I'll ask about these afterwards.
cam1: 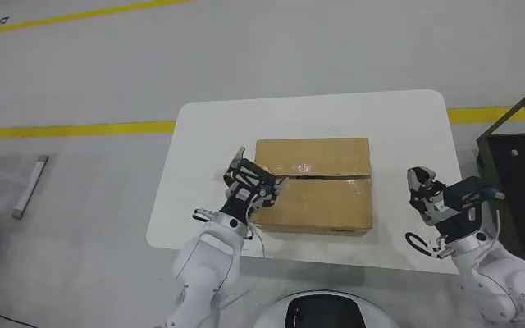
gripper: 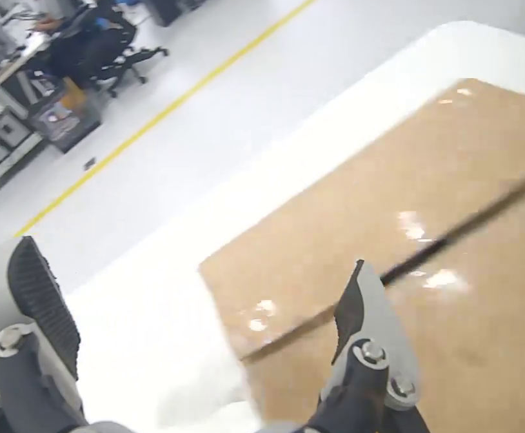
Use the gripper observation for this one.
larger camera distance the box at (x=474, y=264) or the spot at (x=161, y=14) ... the spot at (x=161, y=14)
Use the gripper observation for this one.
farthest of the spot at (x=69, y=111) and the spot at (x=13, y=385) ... the spot at (x=69, y=111)
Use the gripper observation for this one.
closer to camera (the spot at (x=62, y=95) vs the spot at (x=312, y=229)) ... the spot at (x=312, y=229)
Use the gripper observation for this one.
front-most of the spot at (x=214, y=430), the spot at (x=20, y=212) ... the spot at (x=214, y=430)
